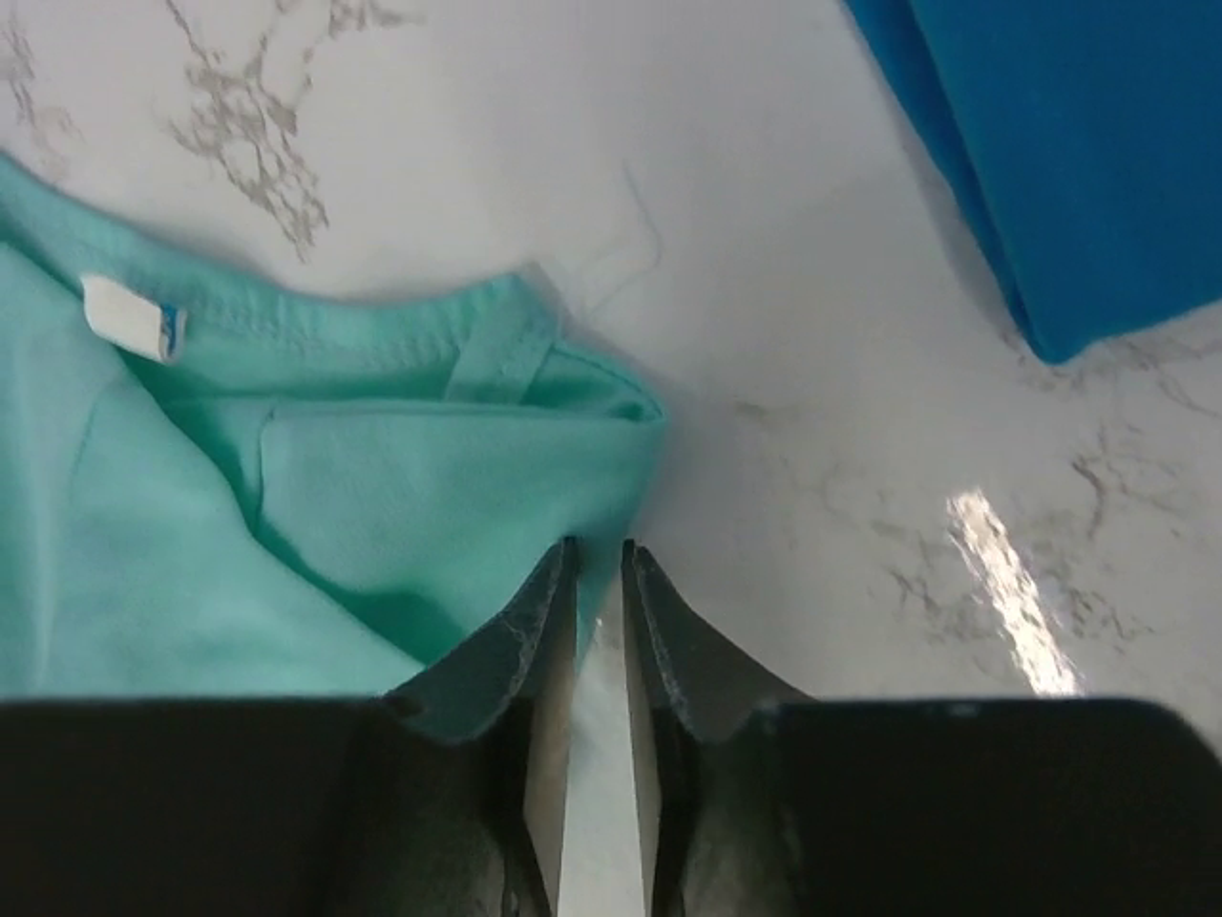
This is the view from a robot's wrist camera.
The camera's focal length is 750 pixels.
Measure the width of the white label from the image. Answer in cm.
1.2 cm.
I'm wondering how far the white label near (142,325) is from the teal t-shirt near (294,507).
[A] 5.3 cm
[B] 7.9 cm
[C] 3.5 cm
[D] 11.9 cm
[A]
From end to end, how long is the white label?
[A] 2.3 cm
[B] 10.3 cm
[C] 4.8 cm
[A]
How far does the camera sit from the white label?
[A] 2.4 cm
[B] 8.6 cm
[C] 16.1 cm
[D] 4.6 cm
[C]
